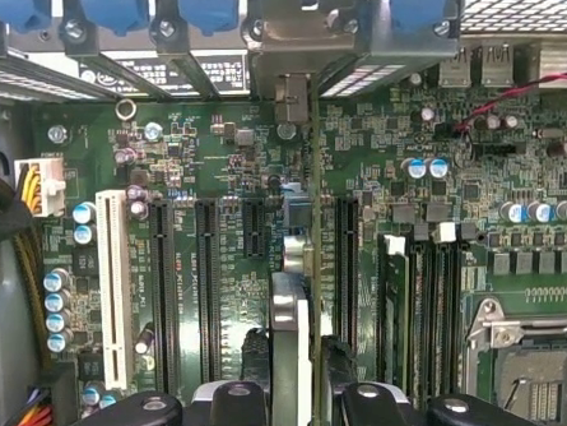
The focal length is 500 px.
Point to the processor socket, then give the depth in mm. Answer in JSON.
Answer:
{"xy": [542, 369], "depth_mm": 240}

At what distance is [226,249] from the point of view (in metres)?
0.225

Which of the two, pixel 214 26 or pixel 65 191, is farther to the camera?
pixel 65 191

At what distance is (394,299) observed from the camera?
0.726ft

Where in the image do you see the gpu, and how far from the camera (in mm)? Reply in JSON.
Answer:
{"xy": [292, 330], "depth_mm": 151}

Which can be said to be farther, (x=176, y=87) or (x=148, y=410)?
(x=176, y=87)

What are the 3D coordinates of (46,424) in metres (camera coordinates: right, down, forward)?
(-0.098, 0.087, 0.205)

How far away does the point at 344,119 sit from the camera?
22.1cm

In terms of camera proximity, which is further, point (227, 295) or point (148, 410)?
point (227, 295)

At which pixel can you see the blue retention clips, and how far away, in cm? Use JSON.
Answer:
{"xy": [110, 3], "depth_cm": 9.5}

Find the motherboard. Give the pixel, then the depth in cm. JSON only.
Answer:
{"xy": [460, 138], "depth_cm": 22.3}

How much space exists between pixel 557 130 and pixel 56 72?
0.207m

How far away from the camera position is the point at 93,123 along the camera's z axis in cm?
21.5

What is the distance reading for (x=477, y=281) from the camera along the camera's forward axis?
233 millimetres

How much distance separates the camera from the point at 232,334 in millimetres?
230

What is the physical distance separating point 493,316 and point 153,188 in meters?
0.166

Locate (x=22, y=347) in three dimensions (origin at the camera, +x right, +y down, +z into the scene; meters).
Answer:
(-0.113, 0.058, 0.214)

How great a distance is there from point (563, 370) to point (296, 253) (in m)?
0.160

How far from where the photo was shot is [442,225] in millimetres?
212

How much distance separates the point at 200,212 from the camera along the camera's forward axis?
0.222 metres

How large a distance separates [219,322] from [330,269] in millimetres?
56
